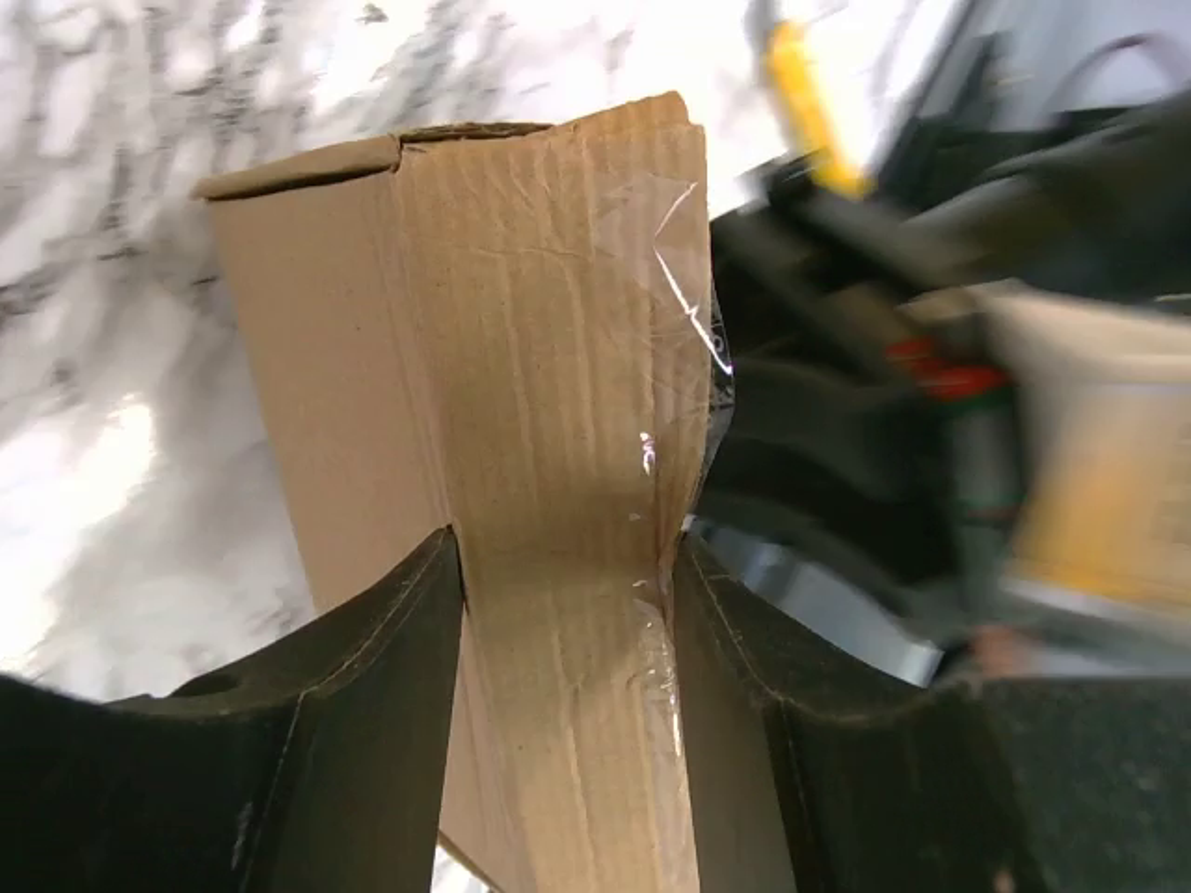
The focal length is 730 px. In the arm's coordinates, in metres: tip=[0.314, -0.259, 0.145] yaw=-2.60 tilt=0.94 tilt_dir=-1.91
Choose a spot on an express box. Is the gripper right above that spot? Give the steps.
Express box: at (523, 317)
Where the gripper would land: (569, 547)
Error right in the picture ≈ -0.016 m
Error up in the picture ≈ 0.049 m
Picture right, in the arm's axes = (cos(yaw), sin(yaw)) = (cos(-2.60), sin(-2.60)) = (-0.857, -0.516)
Picture up, in the arm's axes = (-sin(yaw), cos(yaw)) = (0.516, -0.857)
Move = error right × picture right + error up × picture up = -0.016 × (-0.857, -0.516) + 0.049 × (0.516, -0.857) = (0.039, -0.034) m
New position = tip + move = (0.314, -0.259) + (0.039, -0.034) = (0.353, -0.293) m
Length of the move = √(0.039² + (-0.034)²) = 0.052 m
Lined up (within 0.02 m)? 0.052 ≥ 0.02, so no
